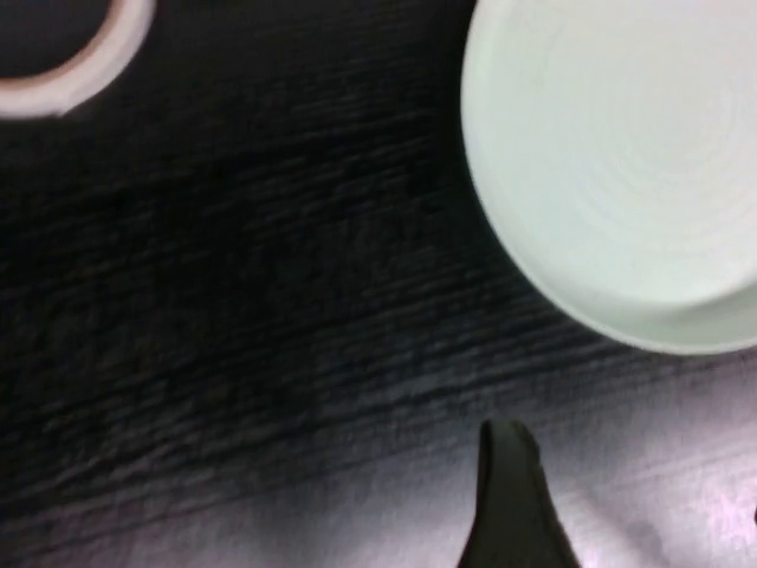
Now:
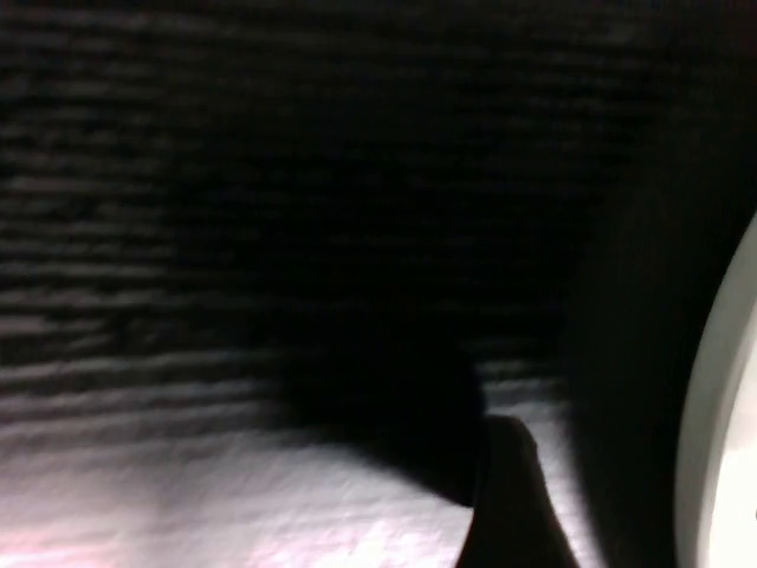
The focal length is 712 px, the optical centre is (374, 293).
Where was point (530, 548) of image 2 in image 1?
on the gripper
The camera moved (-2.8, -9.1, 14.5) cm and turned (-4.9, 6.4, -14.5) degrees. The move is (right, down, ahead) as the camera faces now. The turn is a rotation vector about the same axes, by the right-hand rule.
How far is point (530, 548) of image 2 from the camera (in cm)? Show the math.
Match in image 1: it moves with the camera, so can't triangulate
Depth ~ 7.2 cm
